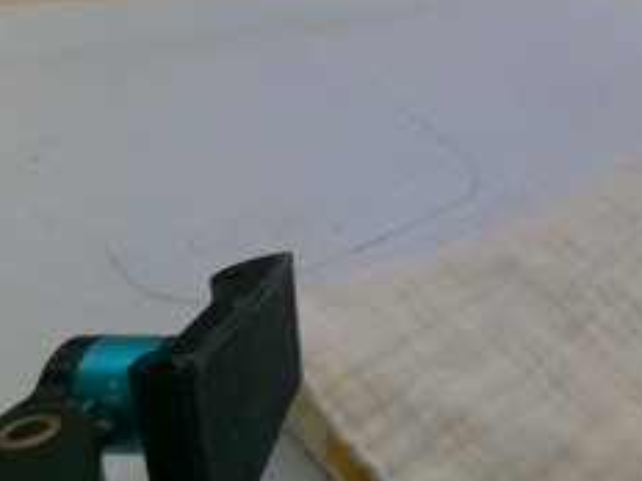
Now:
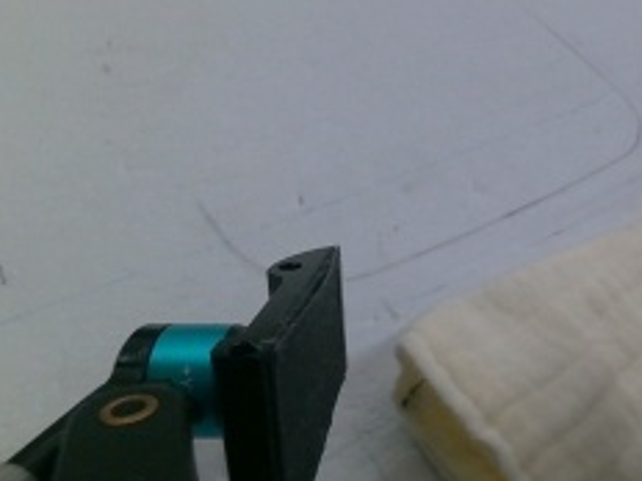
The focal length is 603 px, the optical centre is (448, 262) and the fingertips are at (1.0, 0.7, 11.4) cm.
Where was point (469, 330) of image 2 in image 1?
[328, 332]
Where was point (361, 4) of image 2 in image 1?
[251, 101]
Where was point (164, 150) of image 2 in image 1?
[80, 214]
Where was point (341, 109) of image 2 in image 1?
[228, 178]
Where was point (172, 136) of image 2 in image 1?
[87, 204]
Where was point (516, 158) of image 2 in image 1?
[369, 207]
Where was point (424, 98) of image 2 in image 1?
[298, 167]
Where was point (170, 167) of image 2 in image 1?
[84, 226]
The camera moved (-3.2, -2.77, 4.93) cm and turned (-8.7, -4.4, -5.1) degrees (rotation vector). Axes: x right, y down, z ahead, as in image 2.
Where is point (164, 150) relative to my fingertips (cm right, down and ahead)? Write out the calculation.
Match in image 1: (80, 214)
Lens distortion: small
Without the rotation = (80, 214) rotated by (8.7, 4.4, 5.1) degrees = (141, 94)
Parallax in y = 94 - 150 = -56 px
Pixels from centre = 94 - 262 = -168 px
Depth = (focal length * move down - pixels from centre * move ahead) / parallax = (603 * (-2.77) - (-168) * 4.93) / (-56) = (-1670.31 - (-828.24)) / (-56) = -842.07 / (-56) = 15.0 cm
Right of the camera = (x - centre x) * depth / focal length = (164 - 448) * 15.0 / 603 = -7.1 cm
Down from the camera = (y - centre y) * depth / focal length = (150 - 262) * 15.0 / 603 = -2.8 cm
From the fingertips = (right, down, depth) - fingertips = (-7.1, -2.8, 15.0) - (1.0, 0.7, 11.4) = (-8.1, -3.5, 3.6) cm
Would closing now pinch that exact spot? no
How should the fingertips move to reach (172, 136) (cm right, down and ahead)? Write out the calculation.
Match in image 1: (87, 204)
Lens distortion: small
Without the rotation = (87, 204) rotated by (8.7, 4.4, 5.1) degrees = (148, 84)
Parallax in y = 84 - 136 = -52 px
Pixels from centre = 84 - 262 = -178 px
Depth = (focal length * move down - pixels from centre * move ahead) / parallax = (603 * (-2.77) - (-178) * 4.93) / (-52) = (-1670.31 - (-877.54)) / (-52) = -792.77 / (-52) = 15.2 cm
Right of the camera = (x - centre x) * depth / focal length = (172 - 448) * 15.2 / 603 = -7.0 cm
Down from the camera = (y - centre y) * depth / focal length = (136 - 262) * 15.2 / 603 = -3.2 cm
From the fingertips = (right, down, depth) - fingertips = (-7.0, -3.2, 15.2) - (1.0, 0.7, 11.4) = (-8.0, -3.9, 3.8) cm
Would closing now pinch that exact spot? no
